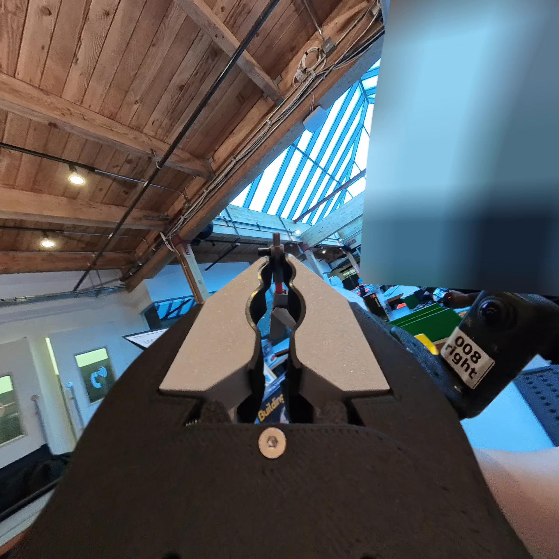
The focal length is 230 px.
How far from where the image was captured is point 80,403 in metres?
3.437

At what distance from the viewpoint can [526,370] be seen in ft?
1.771

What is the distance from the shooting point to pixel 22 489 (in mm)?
1516

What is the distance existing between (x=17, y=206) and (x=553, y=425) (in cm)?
381.4

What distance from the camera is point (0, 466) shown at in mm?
2724

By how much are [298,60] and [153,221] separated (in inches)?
110.21

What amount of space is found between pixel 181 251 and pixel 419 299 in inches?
132.27

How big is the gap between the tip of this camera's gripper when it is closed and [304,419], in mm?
131

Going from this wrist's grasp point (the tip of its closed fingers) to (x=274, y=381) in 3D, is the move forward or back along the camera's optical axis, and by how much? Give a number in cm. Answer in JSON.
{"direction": "forward", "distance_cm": 44.3}

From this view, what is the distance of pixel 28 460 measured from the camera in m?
1.720

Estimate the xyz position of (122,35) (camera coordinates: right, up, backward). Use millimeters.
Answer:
(-1164, 1810, -1739)

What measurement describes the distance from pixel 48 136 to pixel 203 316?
3.195m

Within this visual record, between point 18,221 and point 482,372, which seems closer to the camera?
point 482,372

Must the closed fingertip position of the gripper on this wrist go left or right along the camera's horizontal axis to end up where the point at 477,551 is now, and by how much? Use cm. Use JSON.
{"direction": "right", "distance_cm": 3.2}

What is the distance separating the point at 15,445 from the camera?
9.323ft

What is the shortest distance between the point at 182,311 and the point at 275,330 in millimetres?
5184

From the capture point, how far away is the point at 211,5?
1.803 metres

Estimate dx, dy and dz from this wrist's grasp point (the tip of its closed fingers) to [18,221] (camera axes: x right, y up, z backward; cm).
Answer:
(-312.2, 68.0, -265.0)

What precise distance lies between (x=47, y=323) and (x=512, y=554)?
5.064m

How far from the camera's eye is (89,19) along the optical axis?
62.94 inches

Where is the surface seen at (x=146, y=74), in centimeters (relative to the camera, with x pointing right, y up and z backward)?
(-114.5, 177.0, -202.0)

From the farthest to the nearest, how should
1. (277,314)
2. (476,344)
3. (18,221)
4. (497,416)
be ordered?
1. (18,221)
2. (497,416)
3. (476,344)
4. (277,314)

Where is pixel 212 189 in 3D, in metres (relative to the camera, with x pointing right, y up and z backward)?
(-0.926, 1.230, -3.223)

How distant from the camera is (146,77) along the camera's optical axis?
205.0 cm

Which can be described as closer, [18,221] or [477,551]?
[477,551]

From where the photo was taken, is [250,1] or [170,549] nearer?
[170,549]

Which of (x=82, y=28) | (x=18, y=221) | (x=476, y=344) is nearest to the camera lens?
(x=476, y=344)
